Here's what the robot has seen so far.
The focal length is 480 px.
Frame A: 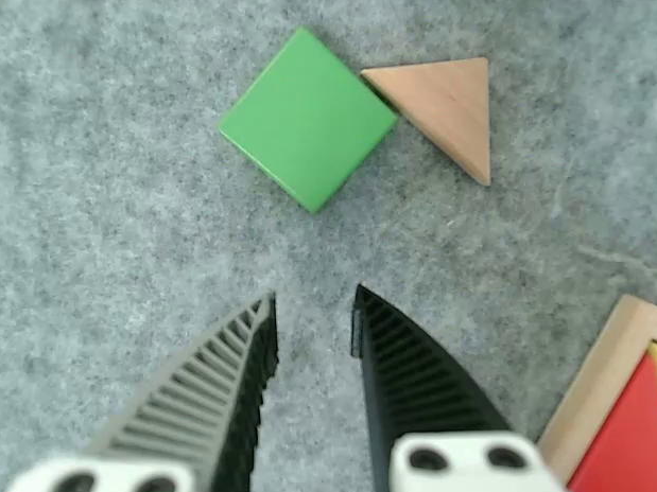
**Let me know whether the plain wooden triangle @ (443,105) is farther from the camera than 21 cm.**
no

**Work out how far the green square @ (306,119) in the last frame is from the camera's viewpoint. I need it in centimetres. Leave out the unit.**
12.7

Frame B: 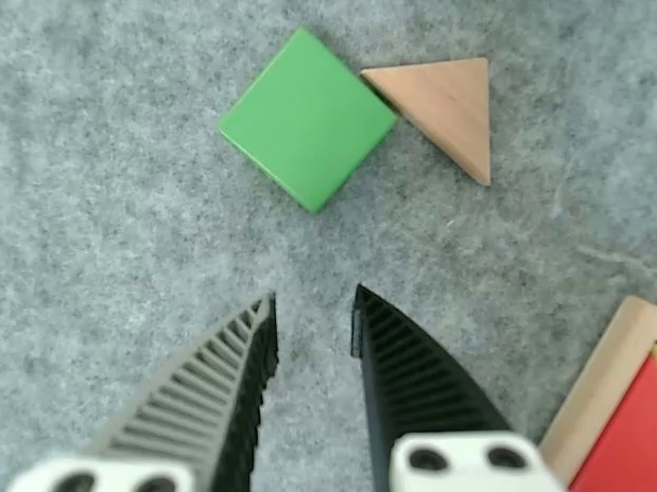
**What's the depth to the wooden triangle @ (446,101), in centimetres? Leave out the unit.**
13.0

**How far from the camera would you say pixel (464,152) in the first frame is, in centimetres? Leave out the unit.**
13.3

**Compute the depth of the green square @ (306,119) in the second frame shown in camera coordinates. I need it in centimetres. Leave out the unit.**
12.7

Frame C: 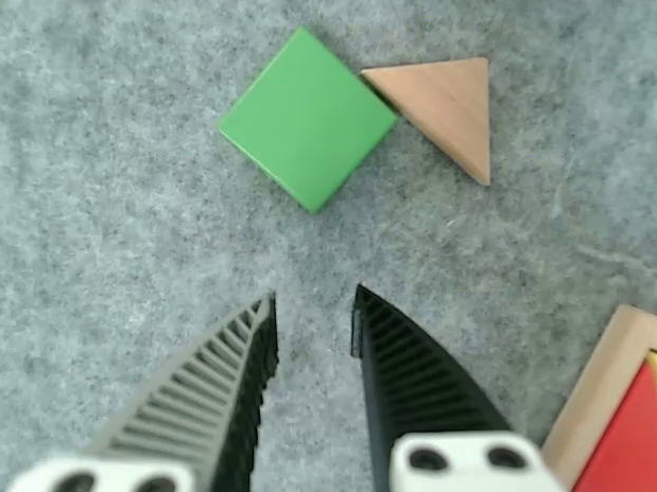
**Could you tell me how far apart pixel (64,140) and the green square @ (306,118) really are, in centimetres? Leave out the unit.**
6.8

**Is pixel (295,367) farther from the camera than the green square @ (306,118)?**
yes

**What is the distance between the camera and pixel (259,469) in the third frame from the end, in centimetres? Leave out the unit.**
15.7

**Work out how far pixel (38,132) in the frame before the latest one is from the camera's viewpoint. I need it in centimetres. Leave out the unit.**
13.2

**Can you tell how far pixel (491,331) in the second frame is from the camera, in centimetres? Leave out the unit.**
15.3

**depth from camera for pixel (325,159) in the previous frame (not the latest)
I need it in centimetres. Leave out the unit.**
12.9

